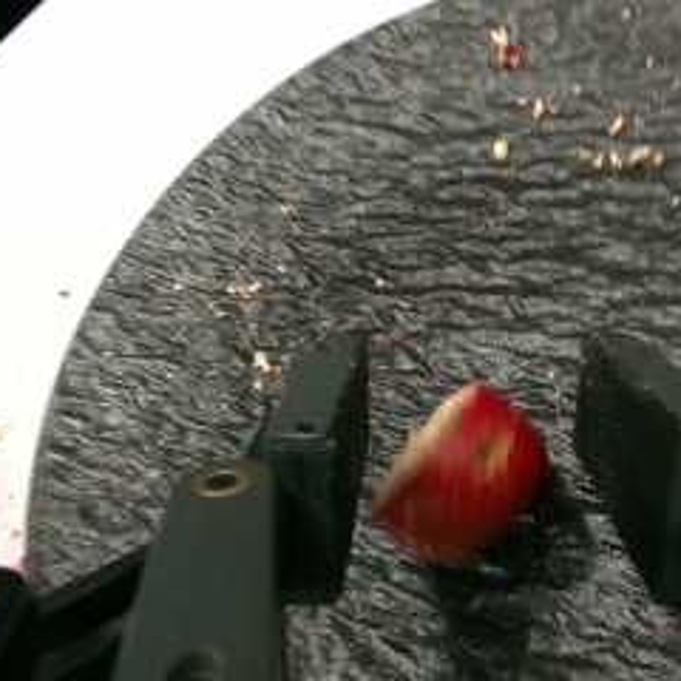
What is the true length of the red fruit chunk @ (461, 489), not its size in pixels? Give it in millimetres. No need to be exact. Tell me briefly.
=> 25mm end to end.
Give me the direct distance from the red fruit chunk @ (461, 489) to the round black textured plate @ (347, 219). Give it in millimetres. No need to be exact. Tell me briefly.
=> ~98mm
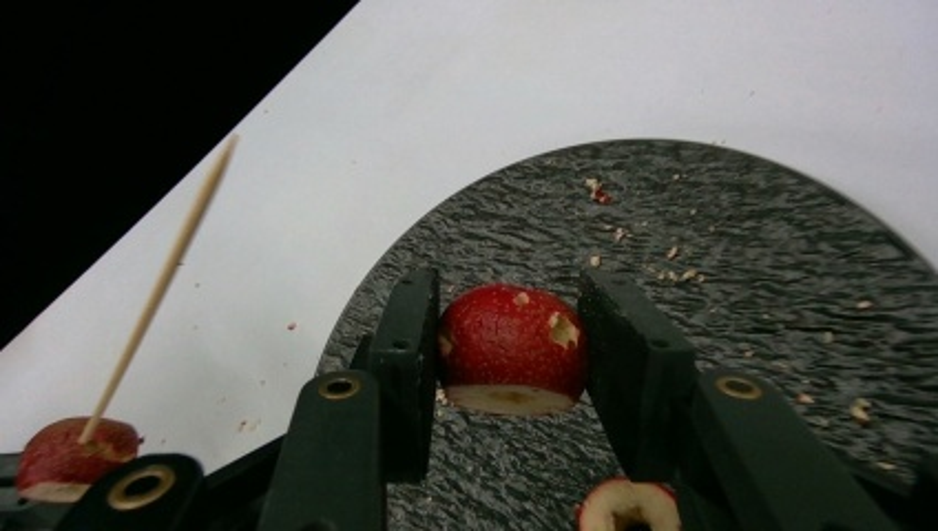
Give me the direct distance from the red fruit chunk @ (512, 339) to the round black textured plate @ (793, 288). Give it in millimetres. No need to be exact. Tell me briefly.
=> ~111mm
